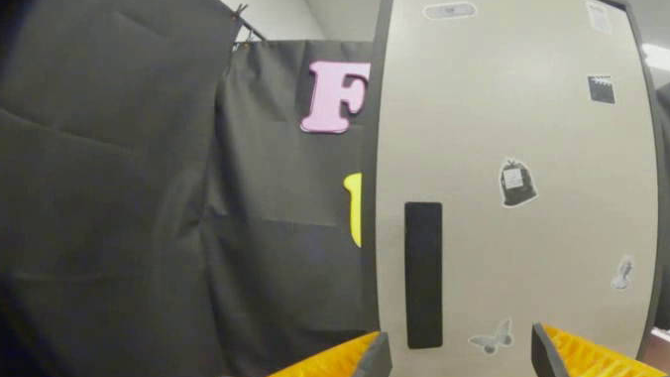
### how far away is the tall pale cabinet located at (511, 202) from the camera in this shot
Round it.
0.30 m

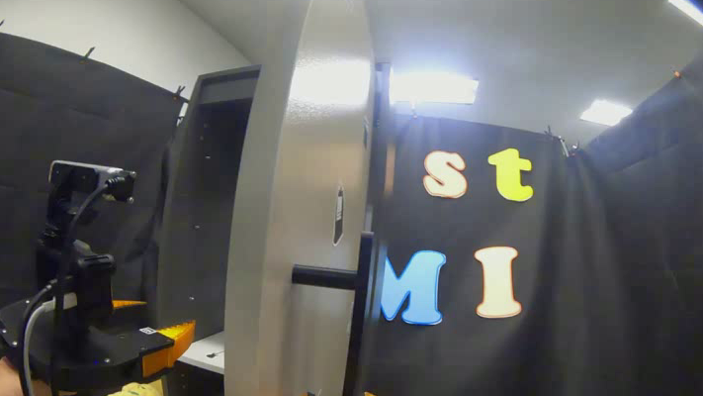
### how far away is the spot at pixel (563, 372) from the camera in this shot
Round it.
0.62 m

